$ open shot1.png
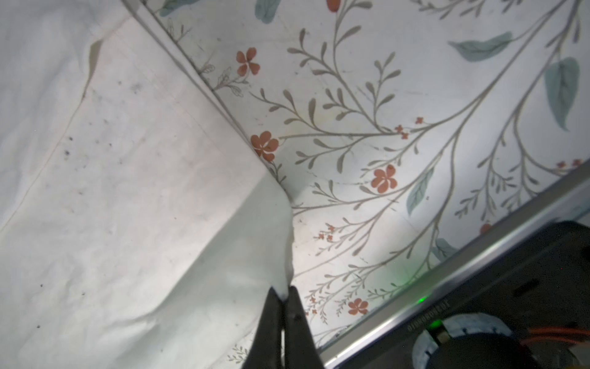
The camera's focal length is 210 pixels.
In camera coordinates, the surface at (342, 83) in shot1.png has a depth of 0.117 m.
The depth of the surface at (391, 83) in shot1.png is 0.114 m.
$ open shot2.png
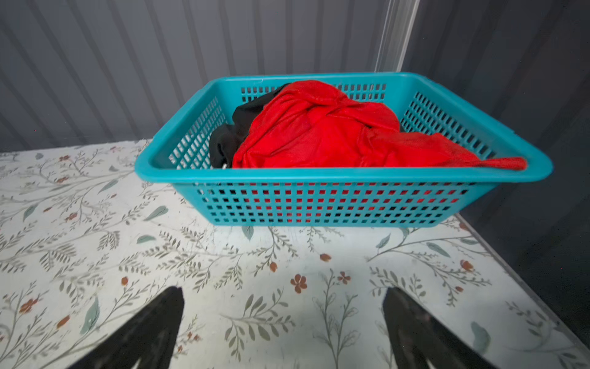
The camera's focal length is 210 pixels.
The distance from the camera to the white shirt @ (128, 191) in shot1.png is 0.152 m.
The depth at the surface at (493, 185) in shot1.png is 0.122 m.
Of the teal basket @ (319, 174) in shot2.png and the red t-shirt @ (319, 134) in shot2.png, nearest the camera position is the teal basket.
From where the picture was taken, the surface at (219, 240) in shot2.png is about 0.247 m away.
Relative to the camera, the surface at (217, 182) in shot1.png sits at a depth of 0.141 m.
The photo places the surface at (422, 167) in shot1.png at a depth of 0.124 m.
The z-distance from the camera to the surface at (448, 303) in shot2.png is 0.189 m.
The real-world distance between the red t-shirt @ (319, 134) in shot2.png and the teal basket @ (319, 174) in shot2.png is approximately 0.139 m.
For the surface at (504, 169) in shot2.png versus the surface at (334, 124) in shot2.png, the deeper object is the surface at (334, 124) in shot2.png.
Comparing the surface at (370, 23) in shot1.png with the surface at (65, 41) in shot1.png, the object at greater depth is the surface at (65, 41) in shot1.png.
